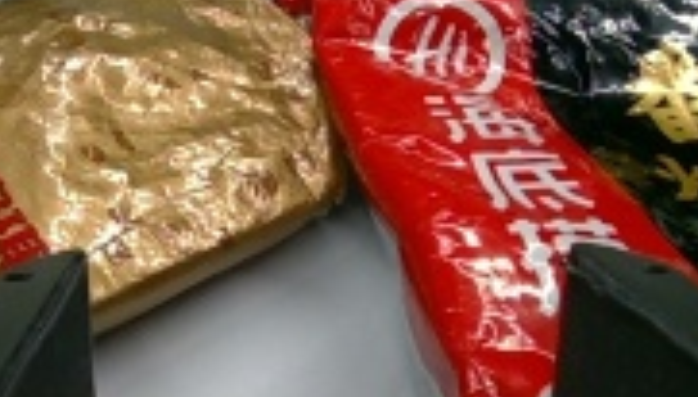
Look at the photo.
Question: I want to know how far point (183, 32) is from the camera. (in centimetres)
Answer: 17 centimetres from the camera.

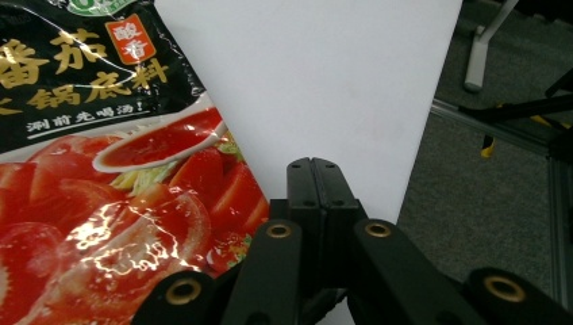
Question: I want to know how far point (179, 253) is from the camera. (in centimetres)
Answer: 9 centimetres from the camera.

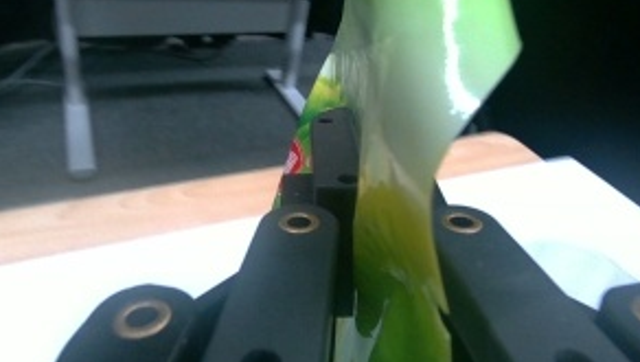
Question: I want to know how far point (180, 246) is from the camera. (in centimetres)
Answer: 32 centimetres from the camera.

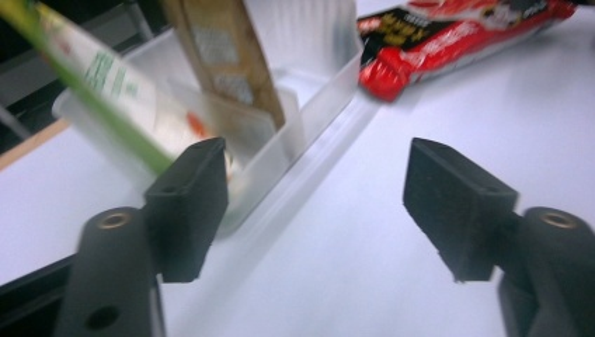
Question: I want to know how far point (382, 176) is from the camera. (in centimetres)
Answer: 25 centimetres from the camera.

